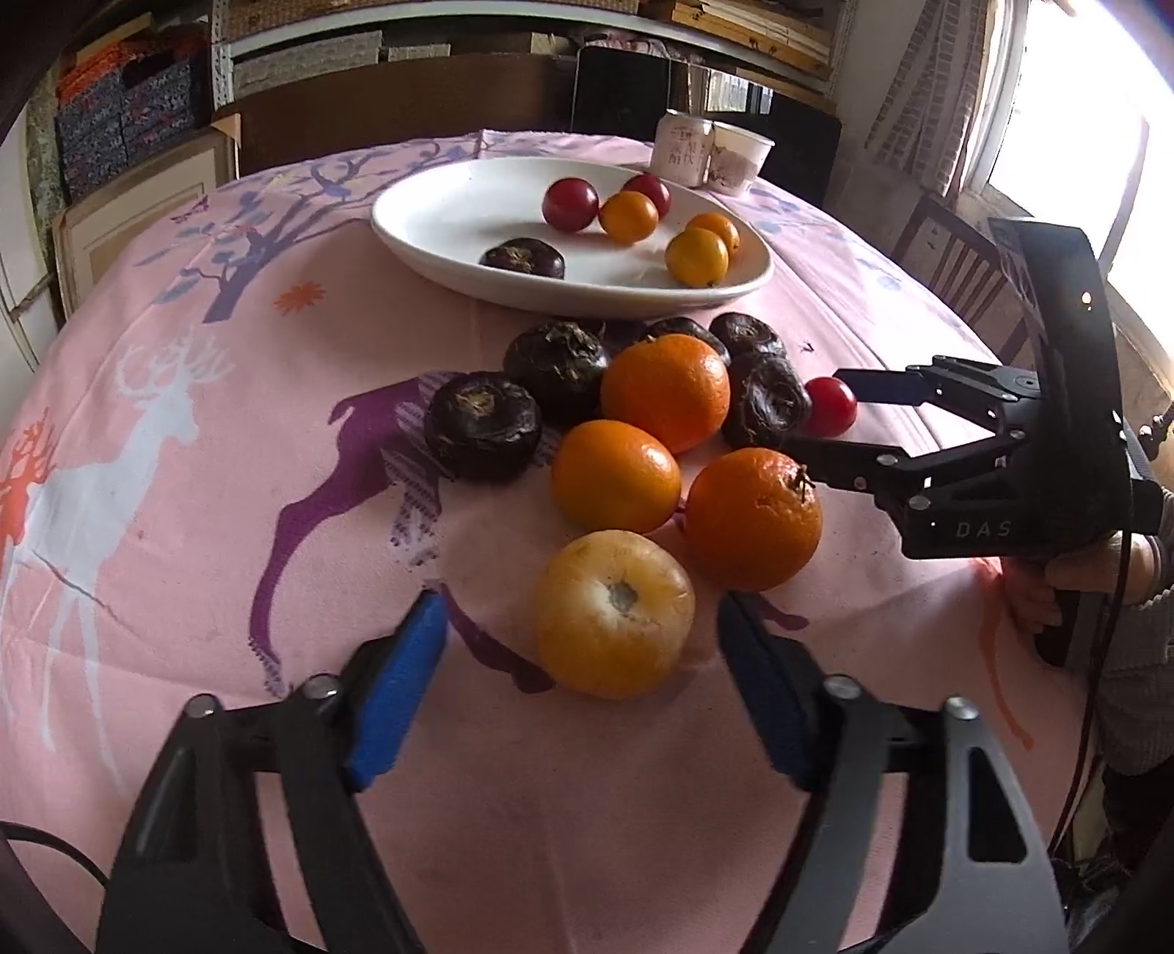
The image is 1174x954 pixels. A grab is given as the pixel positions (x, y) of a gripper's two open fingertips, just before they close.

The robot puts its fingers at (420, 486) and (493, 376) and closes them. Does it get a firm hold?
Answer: Yes

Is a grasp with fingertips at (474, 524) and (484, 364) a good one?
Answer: Yes

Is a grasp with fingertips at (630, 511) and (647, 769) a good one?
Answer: No

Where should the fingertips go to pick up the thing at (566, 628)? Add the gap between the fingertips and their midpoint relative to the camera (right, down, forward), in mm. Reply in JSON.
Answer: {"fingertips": [[508, 572], [704, 680]], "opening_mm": 62, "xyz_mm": [6, 40, 118]}

